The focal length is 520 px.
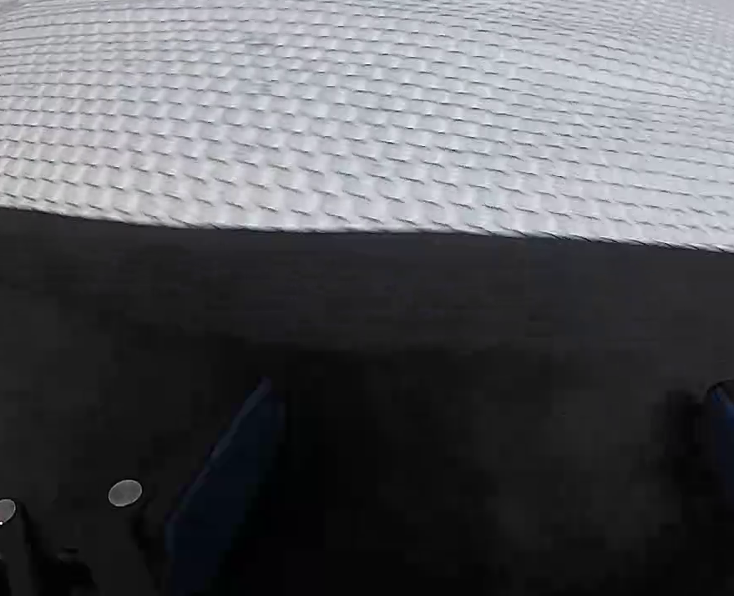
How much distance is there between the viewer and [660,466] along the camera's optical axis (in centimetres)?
10.9

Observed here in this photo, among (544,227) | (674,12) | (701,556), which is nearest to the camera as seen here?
(701,556)

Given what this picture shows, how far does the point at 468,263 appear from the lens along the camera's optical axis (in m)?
0.137

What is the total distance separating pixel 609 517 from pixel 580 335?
1.95 inches

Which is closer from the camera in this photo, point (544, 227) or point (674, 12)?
point (544, 227)

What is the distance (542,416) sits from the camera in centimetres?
11.9

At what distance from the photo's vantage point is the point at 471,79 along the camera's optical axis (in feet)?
0.531

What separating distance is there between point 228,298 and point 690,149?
165 millimetres

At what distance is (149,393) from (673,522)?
0.132 meters

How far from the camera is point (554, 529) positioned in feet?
0.350

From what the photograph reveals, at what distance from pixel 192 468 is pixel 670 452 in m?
0.110

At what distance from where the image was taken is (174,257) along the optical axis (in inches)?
5.29

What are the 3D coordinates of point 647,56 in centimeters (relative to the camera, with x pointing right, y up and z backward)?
(11.9, 10.6, -18.1)

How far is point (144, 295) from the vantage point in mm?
130

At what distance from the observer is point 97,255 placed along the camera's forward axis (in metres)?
0.135

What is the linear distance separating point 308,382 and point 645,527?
8.9 centimetres

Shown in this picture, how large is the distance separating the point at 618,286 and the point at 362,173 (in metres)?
0.079

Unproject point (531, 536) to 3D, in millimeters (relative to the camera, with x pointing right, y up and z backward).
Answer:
(35, -57, -106)

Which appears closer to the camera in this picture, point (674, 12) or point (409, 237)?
point (409, 237)

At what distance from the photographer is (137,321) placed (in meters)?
0.127

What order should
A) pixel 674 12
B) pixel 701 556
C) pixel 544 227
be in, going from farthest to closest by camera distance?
pixel 674 12 > pixel 544 227 > pixel 701 556

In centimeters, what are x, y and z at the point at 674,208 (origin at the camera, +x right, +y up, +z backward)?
(9.8, 2.8, -14.2)
